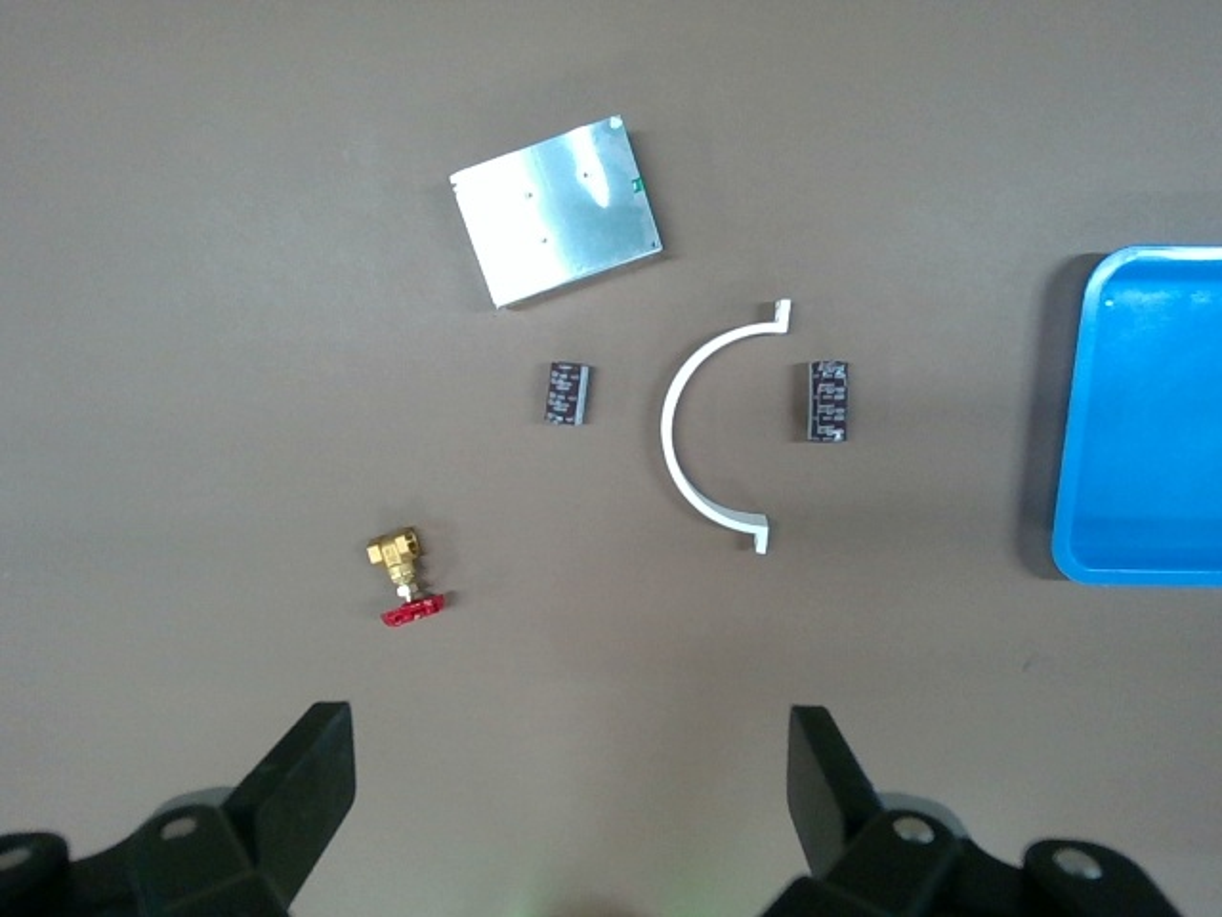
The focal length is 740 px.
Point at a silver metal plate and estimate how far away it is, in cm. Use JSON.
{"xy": [558, 214], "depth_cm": 53.5}
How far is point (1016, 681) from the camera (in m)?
0.641
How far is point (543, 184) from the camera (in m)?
0.531
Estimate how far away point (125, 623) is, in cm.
63.8
